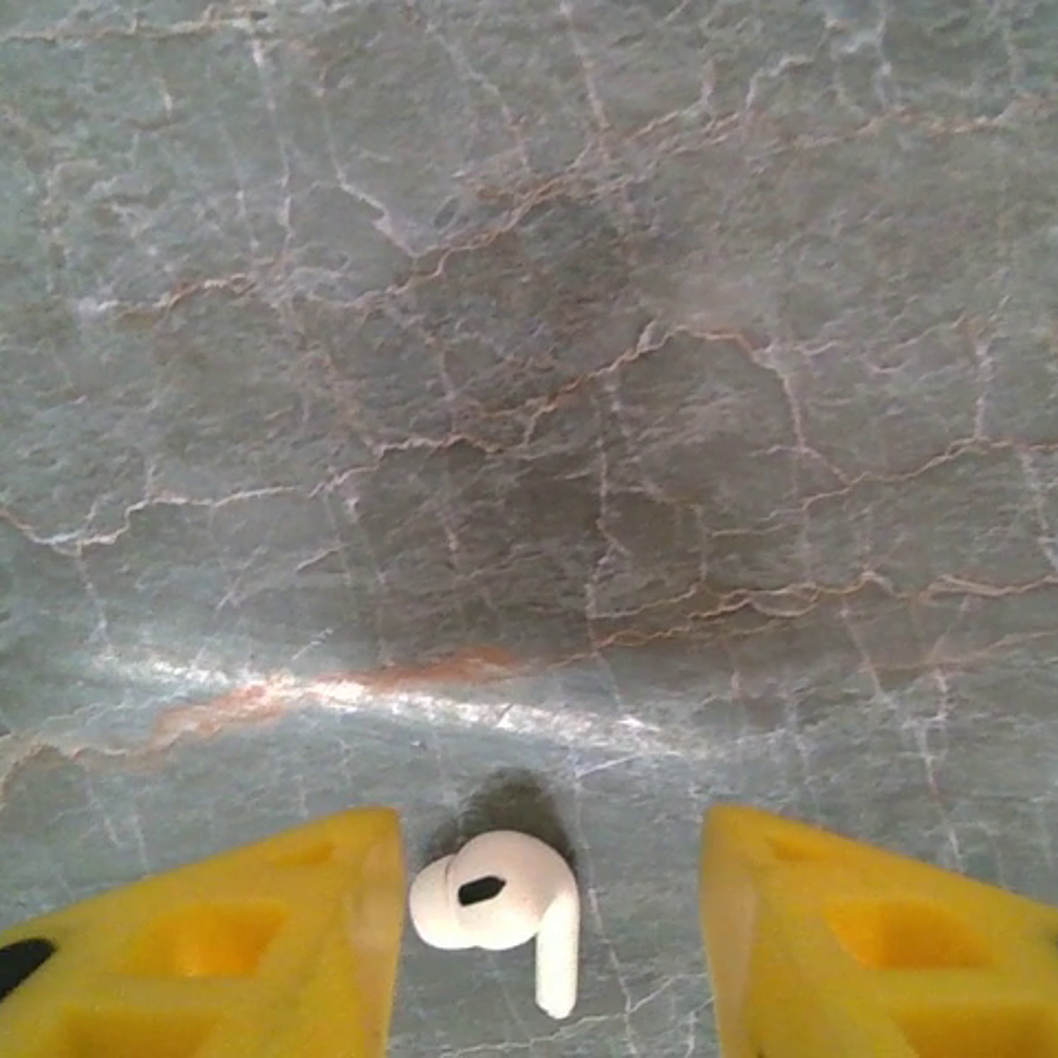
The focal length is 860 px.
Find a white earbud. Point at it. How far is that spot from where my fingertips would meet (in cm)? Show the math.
Where the fingertips would meet: pixel (552, 845), depth ≈ 9.3 cm
White earbud: pixel (508, 891), depth ≈ 11.4 cm
Ahead = object depth - fingertip depth = 11.4 - 9.3 = 2.1 cm
Right of the fingertips ≈ -0.6 cm
Down from the fingertips ≈ 1.4 cm
Total distance = √(ahead² + right² + down²) = √(2.1² + (-0.6)² + 1.4²) = 2.6 cm
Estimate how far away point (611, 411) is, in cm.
11.0
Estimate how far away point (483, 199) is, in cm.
10.4
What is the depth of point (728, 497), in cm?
11.3
